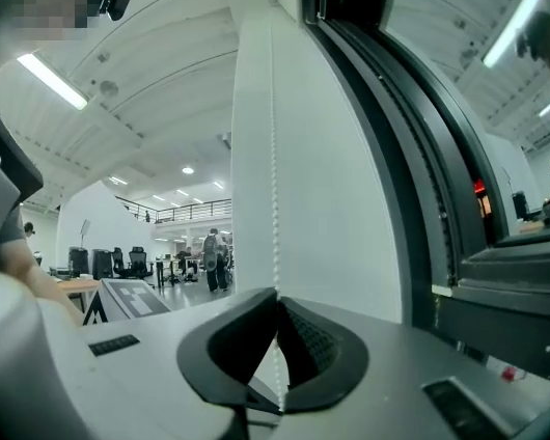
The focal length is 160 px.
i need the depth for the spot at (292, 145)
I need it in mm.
roughly 263 mm
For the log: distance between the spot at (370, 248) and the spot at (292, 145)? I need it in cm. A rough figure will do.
roughly 22 cm
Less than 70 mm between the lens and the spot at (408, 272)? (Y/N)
N
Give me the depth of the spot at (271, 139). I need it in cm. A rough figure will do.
roughly 26 cm
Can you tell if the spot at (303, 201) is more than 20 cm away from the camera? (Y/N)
Y
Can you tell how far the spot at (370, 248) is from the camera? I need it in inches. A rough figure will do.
roughly 9 in
